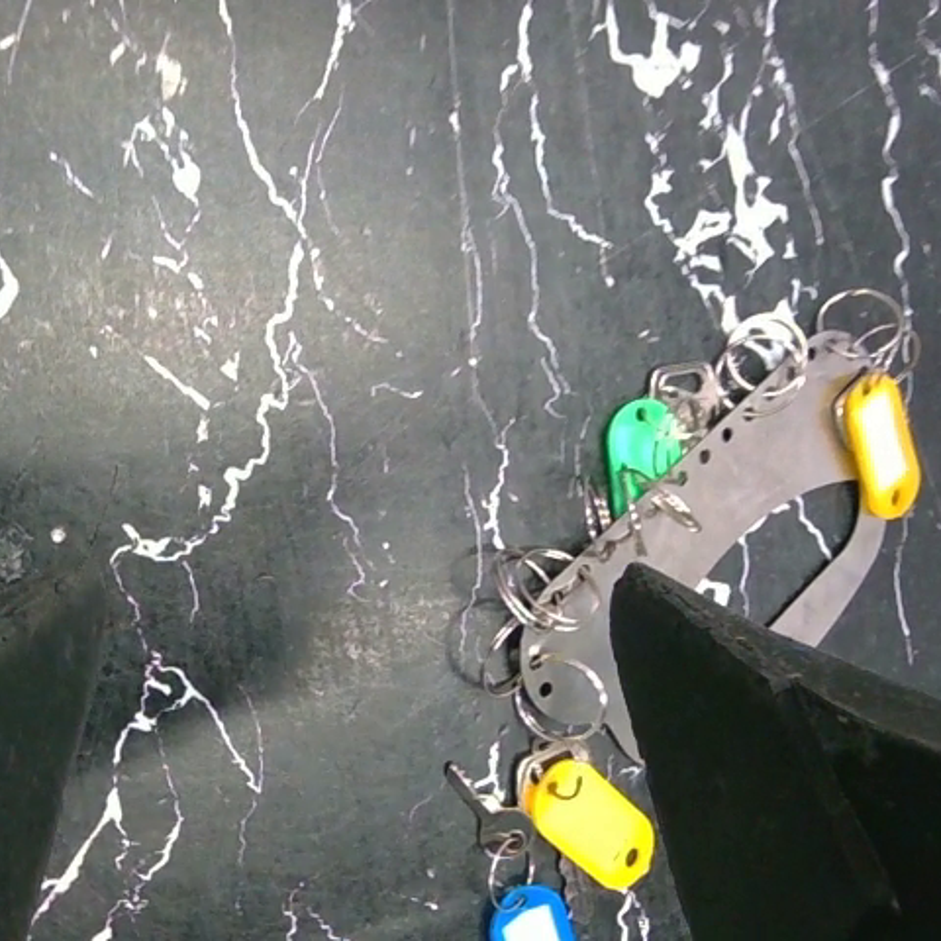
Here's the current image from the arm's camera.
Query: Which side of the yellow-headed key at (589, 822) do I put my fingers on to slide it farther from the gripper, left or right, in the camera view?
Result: left
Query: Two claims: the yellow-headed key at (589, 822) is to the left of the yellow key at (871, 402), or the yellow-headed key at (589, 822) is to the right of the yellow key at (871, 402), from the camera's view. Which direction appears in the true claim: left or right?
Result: left
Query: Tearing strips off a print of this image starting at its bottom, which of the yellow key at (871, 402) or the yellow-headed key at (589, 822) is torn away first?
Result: the yellow-headed key
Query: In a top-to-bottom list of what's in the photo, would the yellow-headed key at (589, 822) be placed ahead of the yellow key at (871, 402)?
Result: no
